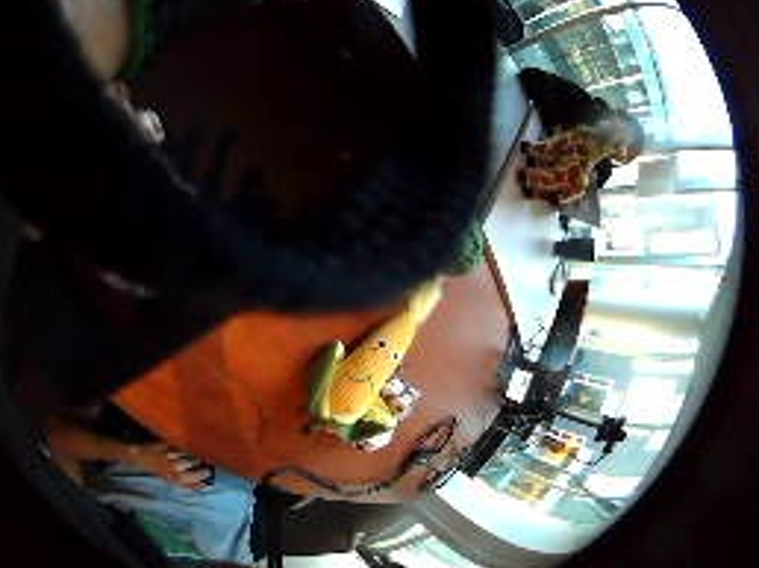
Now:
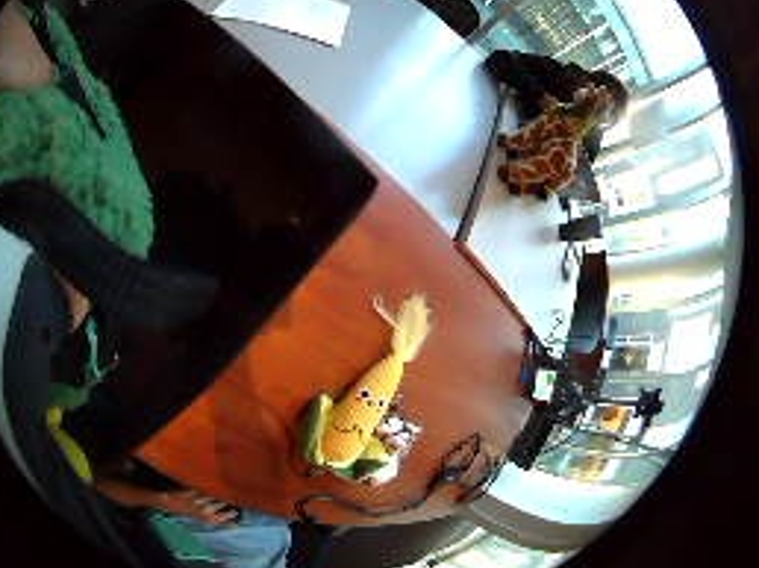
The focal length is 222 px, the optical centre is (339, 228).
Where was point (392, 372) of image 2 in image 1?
[407, 328]
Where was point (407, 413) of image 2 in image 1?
[408, 379]
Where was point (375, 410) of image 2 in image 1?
[388, 363]
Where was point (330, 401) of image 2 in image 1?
[343, 350]
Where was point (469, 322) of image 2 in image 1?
[470, 302]
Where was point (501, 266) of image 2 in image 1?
[505, 258]
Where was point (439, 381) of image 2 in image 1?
[436, 354]
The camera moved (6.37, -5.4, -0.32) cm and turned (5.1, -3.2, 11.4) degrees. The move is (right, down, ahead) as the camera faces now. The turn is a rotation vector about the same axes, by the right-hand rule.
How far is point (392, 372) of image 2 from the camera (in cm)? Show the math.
Same point in image 1: (407, 328)
Lens distortion: too large to triangulate
Estimated depth ≈ 26.8 cm
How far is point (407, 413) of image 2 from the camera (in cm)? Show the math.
Same point in image 1: (408, 379)
Lens distortion: too large to triangulate
Estimated depth ≈ 29.6 cm
